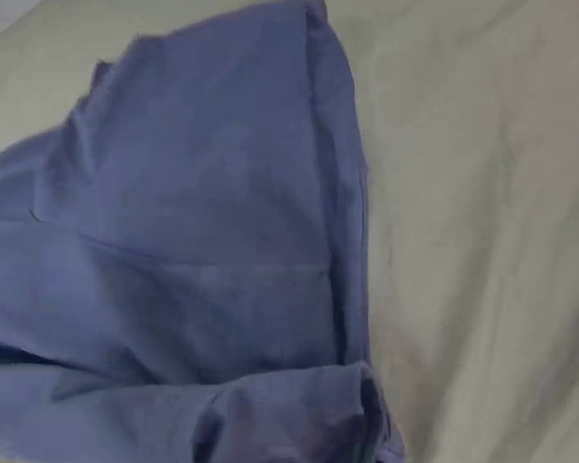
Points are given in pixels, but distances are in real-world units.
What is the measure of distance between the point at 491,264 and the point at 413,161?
0.071 meters

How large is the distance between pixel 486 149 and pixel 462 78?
0.066m

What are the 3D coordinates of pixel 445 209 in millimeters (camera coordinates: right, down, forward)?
(80, -14, 172)

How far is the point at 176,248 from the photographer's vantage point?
0.238m

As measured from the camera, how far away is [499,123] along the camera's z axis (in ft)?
0.632

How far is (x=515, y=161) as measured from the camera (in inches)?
7.03

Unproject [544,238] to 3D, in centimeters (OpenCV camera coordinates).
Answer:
(13.5, -0.4, 15.5)

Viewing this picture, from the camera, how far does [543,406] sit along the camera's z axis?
116 mm

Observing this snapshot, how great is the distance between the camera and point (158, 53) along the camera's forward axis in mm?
345

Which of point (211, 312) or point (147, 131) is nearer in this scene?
point (211, 312)

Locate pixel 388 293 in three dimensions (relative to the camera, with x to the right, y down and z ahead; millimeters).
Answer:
(46, 28, 157)

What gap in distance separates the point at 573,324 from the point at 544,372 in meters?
0.031

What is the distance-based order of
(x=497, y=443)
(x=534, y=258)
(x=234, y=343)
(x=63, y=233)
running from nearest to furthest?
(x=497, y=443)
(x=534, y=258)
(x=234, y=343)
(x=63, y=233)

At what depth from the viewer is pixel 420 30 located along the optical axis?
24.4cm

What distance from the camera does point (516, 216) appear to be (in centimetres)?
16.3

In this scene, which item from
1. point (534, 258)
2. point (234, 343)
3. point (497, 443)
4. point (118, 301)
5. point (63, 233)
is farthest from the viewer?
point (63, 233)

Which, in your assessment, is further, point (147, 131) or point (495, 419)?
point (147, 131)

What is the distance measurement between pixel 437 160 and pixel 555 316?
10.6 cm

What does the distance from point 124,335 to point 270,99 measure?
210 mm

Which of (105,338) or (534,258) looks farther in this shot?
(105,338)

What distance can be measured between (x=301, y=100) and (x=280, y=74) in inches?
1.70

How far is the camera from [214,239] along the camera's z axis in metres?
0.232

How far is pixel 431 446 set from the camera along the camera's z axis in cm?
12.1
